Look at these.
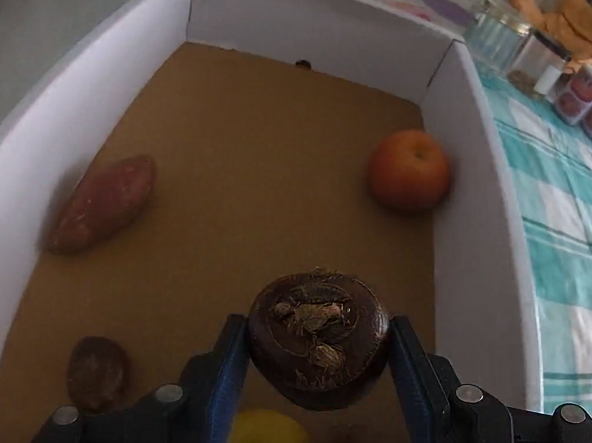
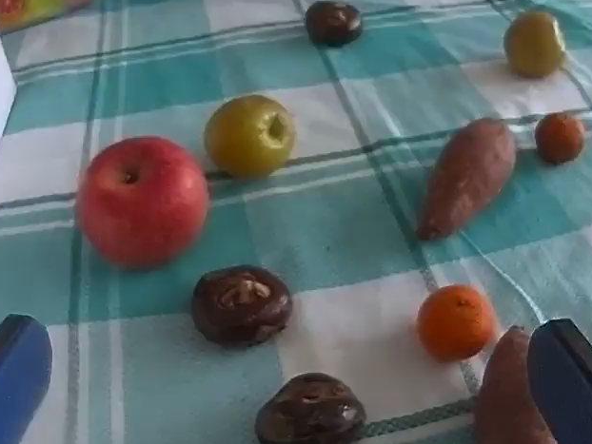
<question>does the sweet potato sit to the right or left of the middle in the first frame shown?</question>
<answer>left</answer>
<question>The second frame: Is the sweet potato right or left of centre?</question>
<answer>right</answer>
